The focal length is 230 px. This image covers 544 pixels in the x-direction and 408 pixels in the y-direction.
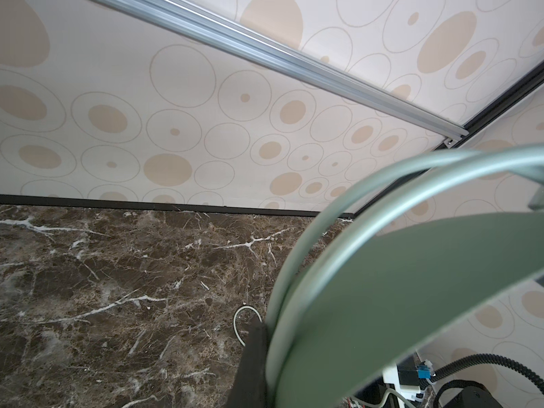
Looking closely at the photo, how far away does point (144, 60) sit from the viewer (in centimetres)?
34.9

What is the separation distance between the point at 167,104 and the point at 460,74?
62.9 centimetres

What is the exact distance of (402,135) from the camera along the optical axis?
0.644 metres

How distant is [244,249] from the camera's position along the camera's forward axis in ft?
2.071

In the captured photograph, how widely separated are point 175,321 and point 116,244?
7.93 inches

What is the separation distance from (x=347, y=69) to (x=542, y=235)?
0.466 meters

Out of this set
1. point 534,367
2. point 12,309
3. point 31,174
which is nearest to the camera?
point 12,309

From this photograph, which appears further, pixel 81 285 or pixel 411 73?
pixel 411 73

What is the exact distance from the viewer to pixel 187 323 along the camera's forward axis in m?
0.479

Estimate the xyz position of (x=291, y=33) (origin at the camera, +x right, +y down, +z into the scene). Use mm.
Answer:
(31, -254, 365)

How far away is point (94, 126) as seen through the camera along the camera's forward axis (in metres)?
0.412

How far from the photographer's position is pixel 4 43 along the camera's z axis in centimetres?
29.4

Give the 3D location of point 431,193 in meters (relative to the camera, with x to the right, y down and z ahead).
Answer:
(0.043, -0.003, 0.062)

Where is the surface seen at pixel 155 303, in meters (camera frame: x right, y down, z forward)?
(-0.241, 0.192, 0.473)

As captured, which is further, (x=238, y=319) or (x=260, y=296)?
(x=260, y=296)

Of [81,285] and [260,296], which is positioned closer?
[81,285]

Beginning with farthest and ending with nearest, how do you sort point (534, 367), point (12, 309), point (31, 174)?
point (534, 367)
point (31, 174)
point (12, 309)

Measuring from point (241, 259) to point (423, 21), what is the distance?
1.957ft

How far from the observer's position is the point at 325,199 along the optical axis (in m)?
0.835

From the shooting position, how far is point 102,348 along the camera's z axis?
1.319 feet

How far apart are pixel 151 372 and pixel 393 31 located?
0.713 m

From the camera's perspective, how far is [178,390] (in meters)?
0.417

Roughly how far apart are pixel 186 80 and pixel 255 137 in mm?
184
